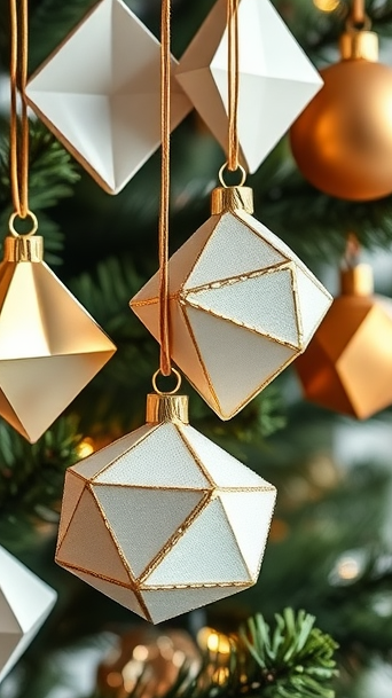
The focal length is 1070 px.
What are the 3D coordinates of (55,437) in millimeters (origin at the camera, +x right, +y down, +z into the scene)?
(-60, 38, 459)

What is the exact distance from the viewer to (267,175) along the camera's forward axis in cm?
58

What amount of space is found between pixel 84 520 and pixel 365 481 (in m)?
0.54

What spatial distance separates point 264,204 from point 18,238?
0.22 m

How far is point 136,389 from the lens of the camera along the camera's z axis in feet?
2.13

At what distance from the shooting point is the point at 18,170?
17.2 inches

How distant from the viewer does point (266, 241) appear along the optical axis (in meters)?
0.37

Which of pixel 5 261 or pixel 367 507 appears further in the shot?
pixel 367 507

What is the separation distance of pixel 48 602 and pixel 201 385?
14 cm

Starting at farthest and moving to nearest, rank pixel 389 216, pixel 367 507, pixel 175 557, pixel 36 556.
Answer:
pixel 367 507 → pixel 36 556 → pixel 389 216 → pixel 175 557

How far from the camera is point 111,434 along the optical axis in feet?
1.89

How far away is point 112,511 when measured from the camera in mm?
351

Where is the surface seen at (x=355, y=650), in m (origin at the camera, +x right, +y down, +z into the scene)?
(0.09, 0.17, 0.61)

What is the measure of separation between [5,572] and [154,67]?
0.22m

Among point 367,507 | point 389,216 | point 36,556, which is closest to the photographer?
point 389,216

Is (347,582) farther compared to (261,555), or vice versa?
(347,582)

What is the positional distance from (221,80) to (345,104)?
0.34 feet

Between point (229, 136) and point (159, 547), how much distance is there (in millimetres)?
143

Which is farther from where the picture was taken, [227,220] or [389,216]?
[389,216]

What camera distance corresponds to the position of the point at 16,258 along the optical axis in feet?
1.29

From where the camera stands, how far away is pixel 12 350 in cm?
38

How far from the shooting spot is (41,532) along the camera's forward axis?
644mm

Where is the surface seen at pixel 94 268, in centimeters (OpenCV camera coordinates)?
(-7, -5, 68)
